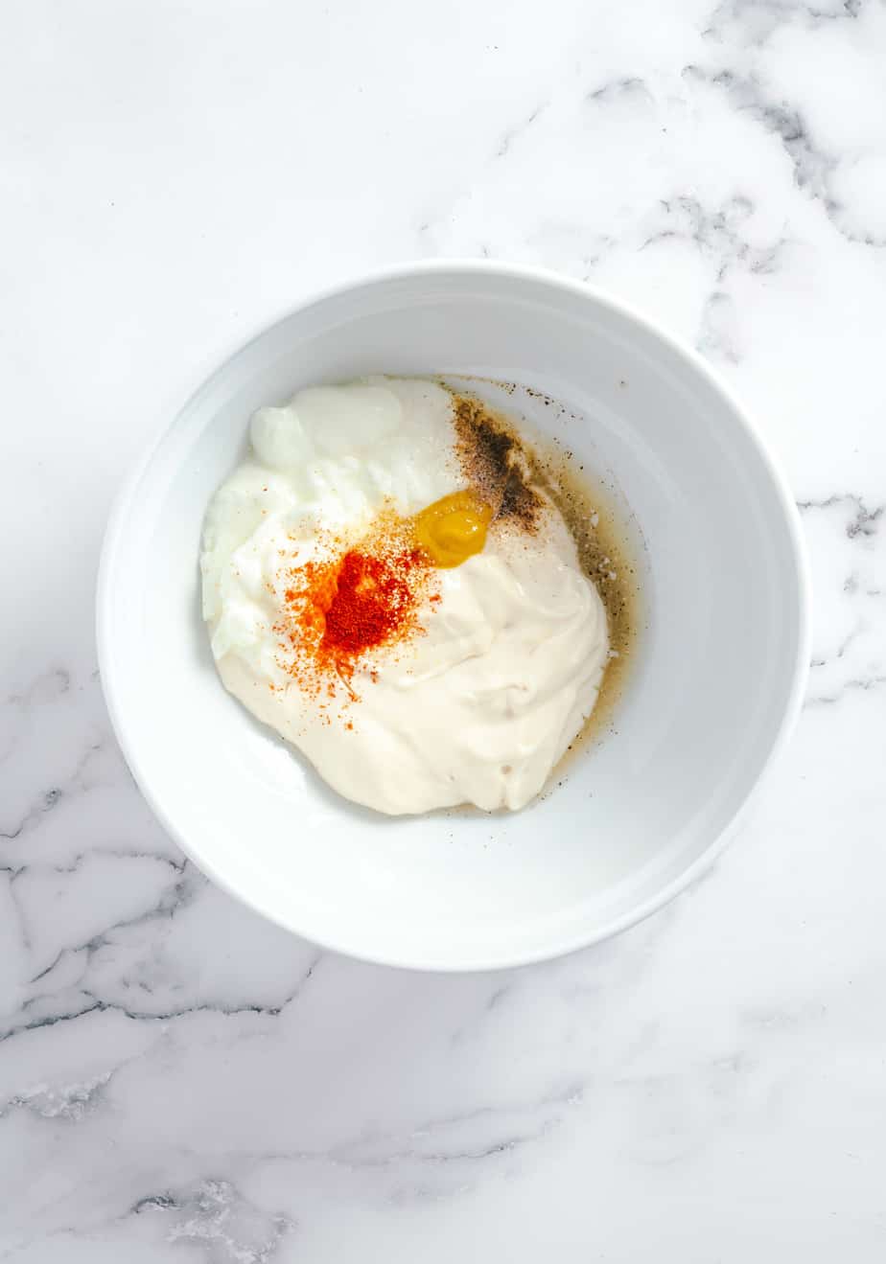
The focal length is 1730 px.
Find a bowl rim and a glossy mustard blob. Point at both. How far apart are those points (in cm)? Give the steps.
Bowl rim: at (698, 369), depth ~ 42.4 cm
Glossy mustard blob: at (453, 529), depth ~ 46.0 cm
Difference across the image ~ 7.0 cm
Depth difference = 46.0 - 42.4 = 3.6 cm
Total distance = sqrt(difference across the image**2 + depth difference**2) = sqrt(7.0**2 + 3.6**2) = 7.9 cm
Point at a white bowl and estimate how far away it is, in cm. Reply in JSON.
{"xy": [659, 718], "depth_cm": 47.0}
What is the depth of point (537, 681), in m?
0.46
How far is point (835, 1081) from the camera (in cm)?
51.8
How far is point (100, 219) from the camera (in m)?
0.48
